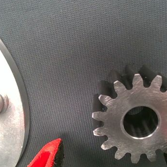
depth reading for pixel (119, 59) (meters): 0.093
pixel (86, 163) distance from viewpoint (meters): 0.111
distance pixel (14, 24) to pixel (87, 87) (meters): 0.046
